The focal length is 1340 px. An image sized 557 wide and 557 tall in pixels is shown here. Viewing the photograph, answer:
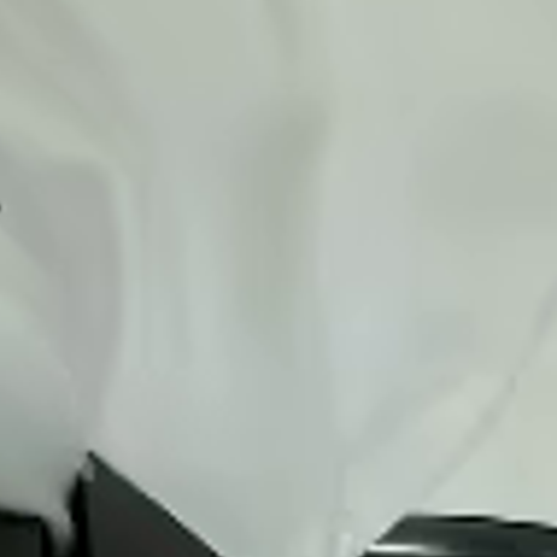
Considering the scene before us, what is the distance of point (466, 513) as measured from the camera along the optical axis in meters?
0.313

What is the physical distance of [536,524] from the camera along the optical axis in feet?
1.042

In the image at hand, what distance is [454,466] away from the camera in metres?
0.311

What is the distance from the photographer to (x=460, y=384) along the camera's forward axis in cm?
30.8

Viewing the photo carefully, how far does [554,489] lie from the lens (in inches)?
12.44
